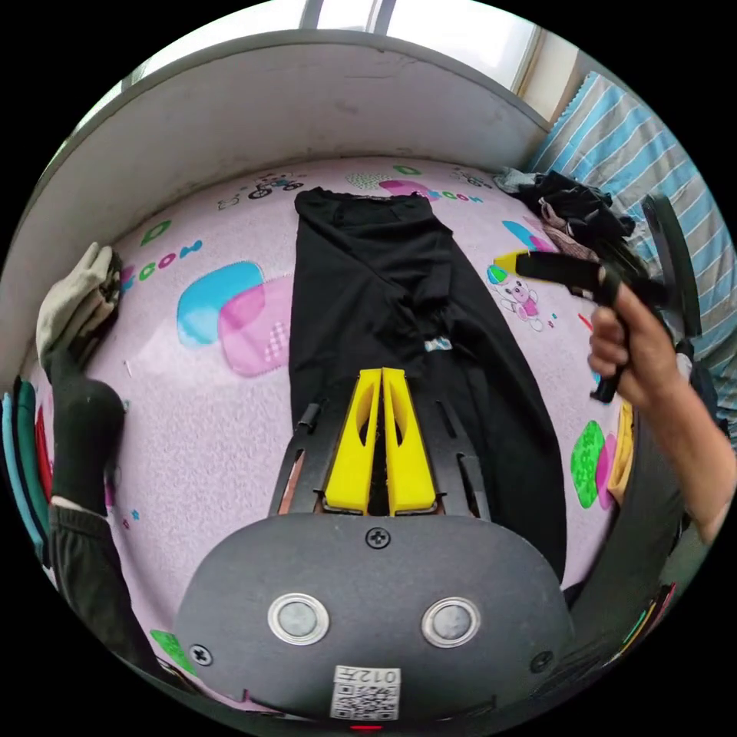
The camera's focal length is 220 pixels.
Could you check which is nearer to the camera, the spot at pixel (501,207) or the spot at pixel (266,215)? spot at pixel (266,215)
Depth-wise, which is further back, the spot at pixel (236,280) or the spot at pixel (246,459)? spot at pixel (236,280)
Depth of the spot at pixel (284,560) from the viewer? Measure in m. Leave out the unit. 0.039
Tell me the distance from the viewpoint to the spot at pixel (238,447). Measure in m. Leave out the unit. 0.187
Where along the depth axis is the spot at pixel (451,219), counting from the camera? Measure in m. Leave out the unit. 0.383
